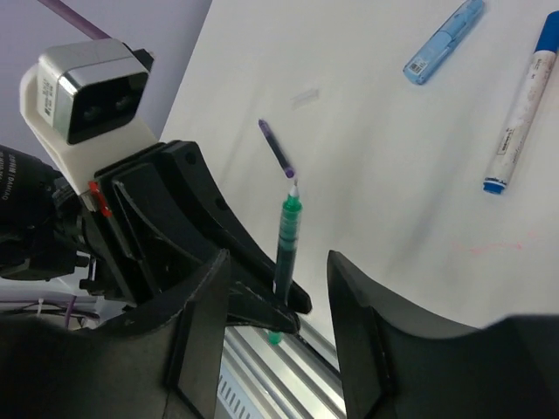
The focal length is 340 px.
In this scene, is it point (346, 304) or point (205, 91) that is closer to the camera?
point (346, 304)

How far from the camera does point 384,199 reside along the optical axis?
337 millimetres

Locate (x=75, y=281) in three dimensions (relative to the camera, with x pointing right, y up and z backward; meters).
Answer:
(-0.252, -0.083, -0.412)

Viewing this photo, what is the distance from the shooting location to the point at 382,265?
326 mm

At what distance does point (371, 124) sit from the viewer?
0.364 metres

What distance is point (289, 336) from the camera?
390 millimetres

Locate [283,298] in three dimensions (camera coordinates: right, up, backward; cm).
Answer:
(0.0, -4.7, -18.8)

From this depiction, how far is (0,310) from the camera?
2.144ft

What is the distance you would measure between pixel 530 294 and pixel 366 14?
0.339 m

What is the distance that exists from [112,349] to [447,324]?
0.206 ft

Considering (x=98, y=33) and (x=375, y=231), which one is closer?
(x=375, y=231)

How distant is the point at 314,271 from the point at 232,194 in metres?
0.192

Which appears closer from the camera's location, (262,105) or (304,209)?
(304,209)

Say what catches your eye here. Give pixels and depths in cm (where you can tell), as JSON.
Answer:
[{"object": "small clear cap", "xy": [303, 97]}, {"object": "thin dark purple stick", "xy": [278, 148], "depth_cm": 45.2}, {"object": "pen", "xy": [286, 241], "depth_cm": 16.0}, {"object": "light blue cap", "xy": [445, 40], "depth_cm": 31.3}]

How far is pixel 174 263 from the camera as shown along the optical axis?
0.643 feet

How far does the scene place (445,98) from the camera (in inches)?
12.35

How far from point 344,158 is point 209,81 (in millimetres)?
360

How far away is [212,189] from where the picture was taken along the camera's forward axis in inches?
8.00
